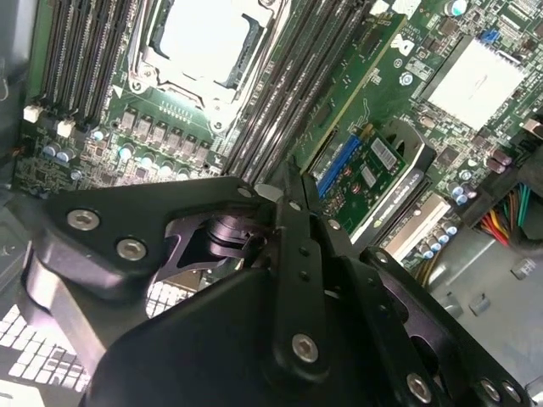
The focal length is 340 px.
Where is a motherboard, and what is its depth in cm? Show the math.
Position in the image: (396, 99)
Endpoints: (20, 134), (536, 134)
Size in pixels = 536 − 20 = 516 px
True size ≈ 35.2 cm
Depth = focal length × true size / size in pixels = 340 × 35.2 / 516 = 23.2 cm
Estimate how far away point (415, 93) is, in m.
0.22
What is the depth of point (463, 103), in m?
0.21
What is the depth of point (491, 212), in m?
0.23
